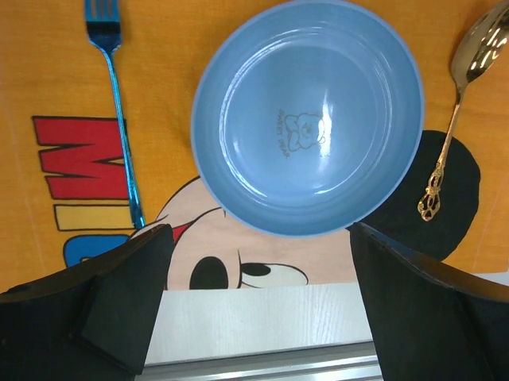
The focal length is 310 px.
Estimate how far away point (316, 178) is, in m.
0.300
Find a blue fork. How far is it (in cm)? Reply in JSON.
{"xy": [101, 12], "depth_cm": 22.2}
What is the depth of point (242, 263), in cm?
32.5
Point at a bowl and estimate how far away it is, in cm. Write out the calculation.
Position in the image: (308, 118)
Opposite edges: (192, 118), (422, 118)
Span in the image = 422 - 192 = 230 px
Physical span: about 19.5 cm
Depth = focal length * physical span / span in the image = 310 * 19.5 / 230 = 26.3 cm
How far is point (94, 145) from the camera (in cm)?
26.4
